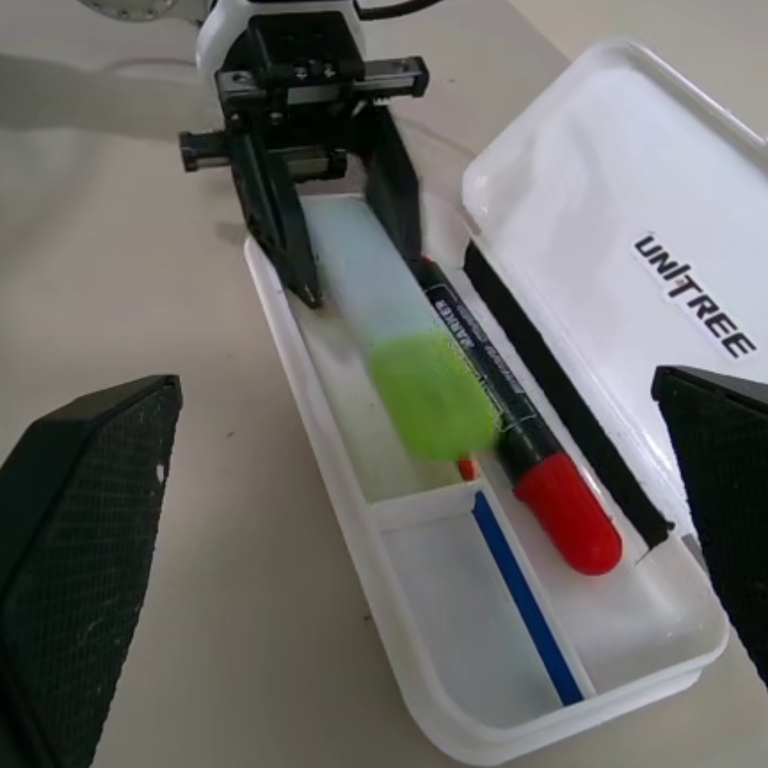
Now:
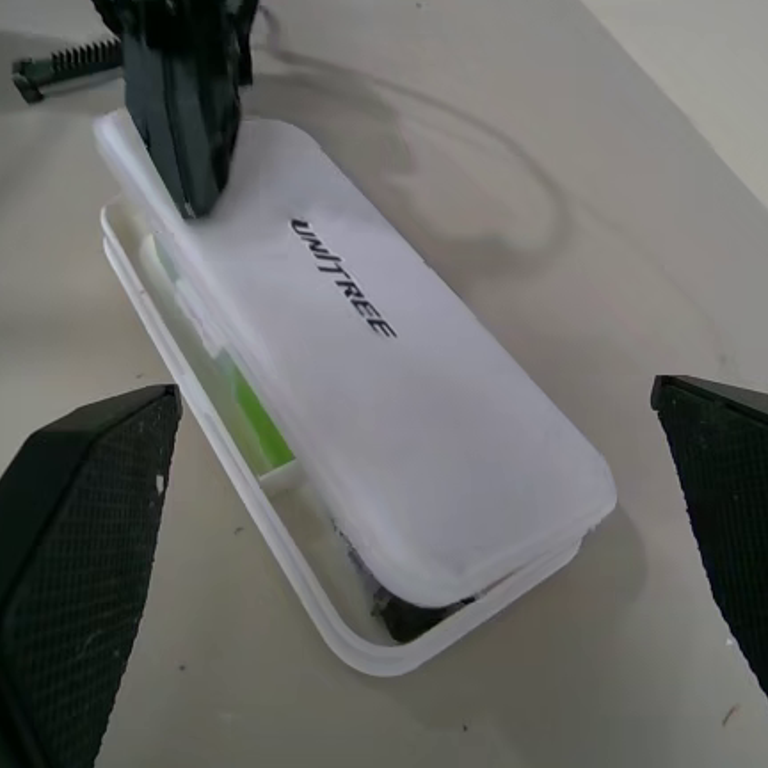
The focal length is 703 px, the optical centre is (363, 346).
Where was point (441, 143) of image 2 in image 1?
hidden
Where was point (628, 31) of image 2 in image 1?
hidden
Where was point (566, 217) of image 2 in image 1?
hidden
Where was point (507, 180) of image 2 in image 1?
hidden
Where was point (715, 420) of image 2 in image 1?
on the gripper
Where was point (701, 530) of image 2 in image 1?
on the gripper
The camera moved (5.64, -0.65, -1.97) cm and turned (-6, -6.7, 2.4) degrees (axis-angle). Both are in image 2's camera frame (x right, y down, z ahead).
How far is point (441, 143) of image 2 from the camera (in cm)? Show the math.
Same point in image 1: hidden, so can't triangulate
Depth by eye ≈ 32.6 cm
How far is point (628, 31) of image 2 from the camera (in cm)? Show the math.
Same point in image 1: hidden, so can't triangulate
Depth by eye ≈ 41.8 cm
